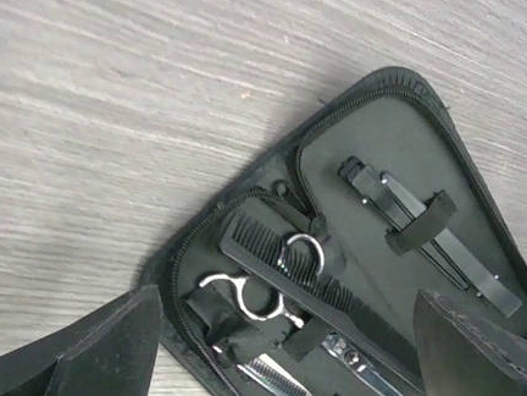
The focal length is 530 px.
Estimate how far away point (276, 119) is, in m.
0.281
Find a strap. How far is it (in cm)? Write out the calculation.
Position in the image: (404, 241)
Opposite edges: (394, 250), (453, 202)
Size in pixels = sqrt((453 - 394)^2 + (250 - 202)^2) = 76 px
Real size: about 4.2 cm
Distance from the camera = focal length * real size / size in pixels = 530 * 4.2 / 76 = 29.3 cm
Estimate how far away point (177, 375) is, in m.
0.252
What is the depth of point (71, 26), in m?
0.226
